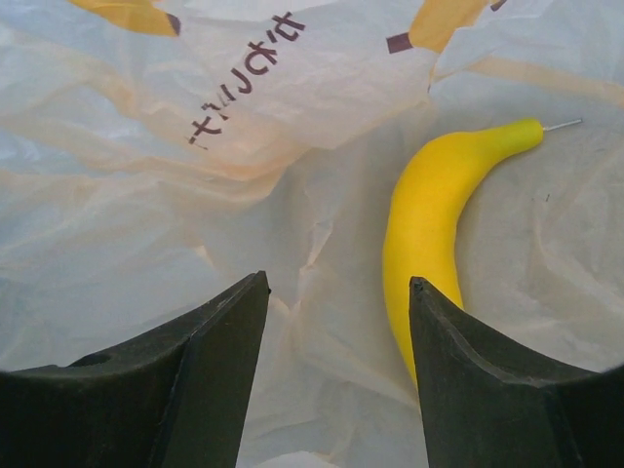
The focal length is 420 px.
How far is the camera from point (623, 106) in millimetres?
191

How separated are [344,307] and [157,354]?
0.145 meters

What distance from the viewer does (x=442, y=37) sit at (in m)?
0.233

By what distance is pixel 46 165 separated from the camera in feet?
1.038

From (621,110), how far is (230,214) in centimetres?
21.4

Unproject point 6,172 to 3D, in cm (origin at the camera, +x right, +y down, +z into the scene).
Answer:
(-22.1, -4.5, 32.6)

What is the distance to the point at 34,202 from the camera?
31.2cm

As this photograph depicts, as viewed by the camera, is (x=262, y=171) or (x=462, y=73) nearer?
(x=462, y=73)

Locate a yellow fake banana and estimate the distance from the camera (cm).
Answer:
[430, 219], 19.1 cm

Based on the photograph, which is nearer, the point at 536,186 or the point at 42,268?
the point at 536,186

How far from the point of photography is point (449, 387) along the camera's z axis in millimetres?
83

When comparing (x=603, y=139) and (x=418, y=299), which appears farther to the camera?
(x=603, y=139)

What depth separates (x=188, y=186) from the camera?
0.271 metres

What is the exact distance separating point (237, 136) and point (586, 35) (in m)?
0.201

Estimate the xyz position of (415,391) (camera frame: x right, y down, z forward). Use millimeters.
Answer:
(50, 75, 197)

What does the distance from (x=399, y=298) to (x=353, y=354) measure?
44 mm

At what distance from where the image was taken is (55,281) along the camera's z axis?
0.290 m

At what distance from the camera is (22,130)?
0.329 metres
